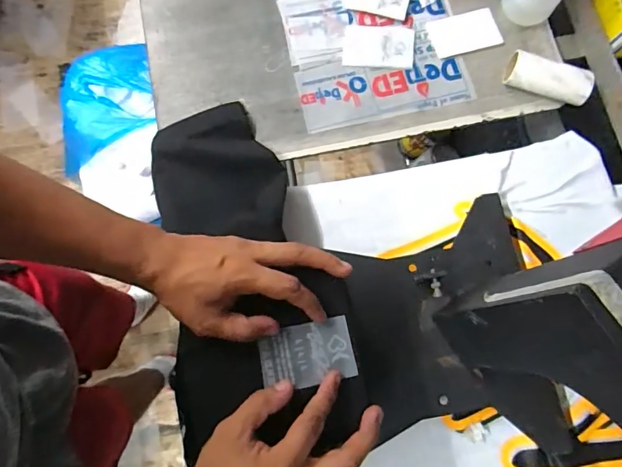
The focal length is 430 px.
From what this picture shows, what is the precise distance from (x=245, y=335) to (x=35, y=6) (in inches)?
70.51

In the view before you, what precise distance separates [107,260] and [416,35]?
499 mm

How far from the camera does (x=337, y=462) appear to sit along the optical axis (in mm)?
339

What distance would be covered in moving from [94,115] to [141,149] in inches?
5.63

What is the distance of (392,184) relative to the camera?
550 mm

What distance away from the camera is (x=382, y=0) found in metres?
0.60

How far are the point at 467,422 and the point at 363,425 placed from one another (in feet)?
0.63

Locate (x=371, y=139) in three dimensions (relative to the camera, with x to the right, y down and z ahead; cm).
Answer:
(8.0, -12.3, 56.5)

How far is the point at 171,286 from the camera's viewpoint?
356mm

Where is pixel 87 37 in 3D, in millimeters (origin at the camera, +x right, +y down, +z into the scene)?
(-803, -702, 1538)

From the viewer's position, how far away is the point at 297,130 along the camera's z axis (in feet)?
1.87

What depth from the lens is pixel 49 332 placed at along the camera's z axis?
503 millimetres

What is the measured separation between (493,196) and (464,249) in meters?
0.07

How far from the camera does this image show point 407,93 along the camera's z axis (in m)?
0.58

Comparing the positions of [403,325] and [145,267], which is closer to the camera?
[145,267]

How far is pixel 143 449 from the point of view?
120.0cm

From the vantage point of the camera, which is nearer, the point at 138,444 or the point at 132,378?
the point at 132,378

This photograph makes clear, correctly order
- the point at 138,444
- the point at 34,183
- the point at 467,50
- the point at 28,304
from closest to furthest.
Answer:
1. the point at 34,183
2. the point at 28,304
3. the point at 467,50
4. the point at 138,444

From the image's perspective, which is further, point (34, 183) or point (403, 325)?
point (403, 325)

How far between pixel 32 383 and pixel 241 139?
363 millimetres

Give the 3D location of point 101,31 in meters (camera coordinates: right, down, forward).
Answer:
(-0.766, -0.738, 1.568)

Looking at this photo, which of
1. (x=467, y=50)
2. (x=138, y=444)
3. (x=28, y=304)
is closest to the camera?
(x=28, y=304)

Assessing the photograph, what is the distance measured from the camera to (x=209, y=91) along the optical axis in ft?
1.91
